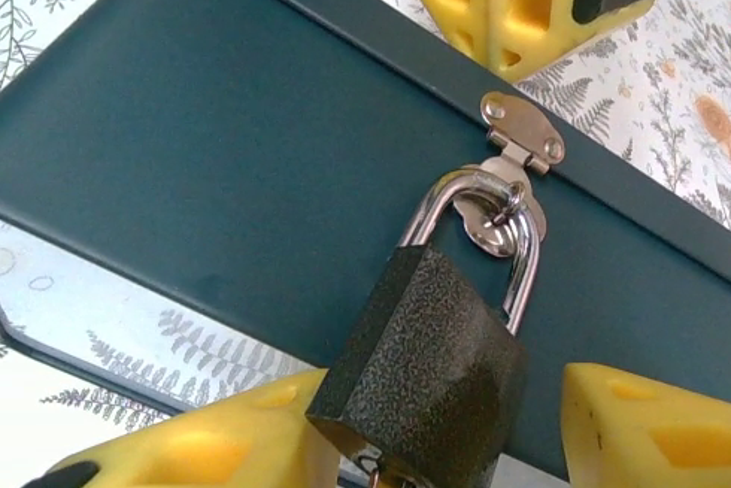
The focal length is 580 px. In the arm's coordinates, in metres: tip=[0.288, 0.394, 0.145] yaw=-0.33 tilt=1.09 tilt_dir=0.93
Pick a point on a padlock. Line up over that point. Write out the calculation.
Padlock: at (427, 366)
Where the gripper would land: (453, 393)
Offset right in the picture ~ -0.013 m
Offset up in the picture ~ 0.000 m
Picture right, in the arm's axes = (cos(yaw), sin(yaw)) = (cos(-0.33), sin(-0.33)) = (0.946, -0.324)
Picture up, in the arm's axes = (-sin(yaw), cos(yaw)) = (0.324, 0.946)
Move = offset right * picture right + offset up * picture up = -0.013 * (0.946, -0.324) + 0.000 * (0.324, 0.946) = (-0.012, 0.004) m
Goal = tip + move = (0.288, 0.394) + (-0.012, 0.004) = (0.276, 0.398) m
Length of the move = sqrt((-0.012)**2 + 0.004**2) = 0.013 m
Lined up before the move (within 0.02 m)? 0.013 < 0.02, so yes
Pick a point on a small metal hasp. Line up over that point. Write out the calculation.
Small metal hasp: at (524, 130)
Where the gripper would land: (453, 393)
Offset right in the picture ~ 0.015 m
Offset up in the picture ~ 0.054 m
Picture right, in the arm's axes = (cos(yaw), sin(yaw)) = (cos(-0.33), sin(-0.33)) = (0.946, -0.324)
Picture up, in the arm's axes = (-sin(yaw), cos(yaw)) = (0.324, 0.946)
Move = offset right * picture right + offset up * picture up = 0.015 * (0.946, -0.324) + 0.054 * (0.324, 0.946) = (0.032, 0.046) m
Goal = tip + move = (0.288, 0.394) + (0.032, 0.046) = (0.320, 0.440) m
Length of the move = sqrt(0.032**2 + 0.046**2) = 0.056 m
Lined up before the move (within 0.02 m)? 0.056 >= 0.02, so no
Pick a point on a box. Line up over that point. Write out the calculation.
Box: at (263, 142)
Where the gripper would land: (453, 393)
Offset right in the picture ~ -0.035 m
Offset up in the picture ~ 0.039 m
Picture right, in the arm's axes = (cos(yaw), sin(yaw)) = (cos(-0.33), sin(-0.33)) = (0.946, -0.324)
Picture up, in the arm's axes = (-sin(yaw), cos(yaw)) = (0.324, 0.946)
Move = offset right * picture right + offset up * picture up = -0.035 * (0.946, -0.324) + 0.039 * (0.324, 0.946) = (-0.020, 0.048) m
Goal = tip + move = (0.288, 0.394) + (-0.020, 0.048) = (0.268, 0.442) m
Length of the move = sqrt((-0.020)**2 + 0.048**2) = 0.052 m
Lined up before the move (within 0.02 m)? 0.052 >= 0.02, so no
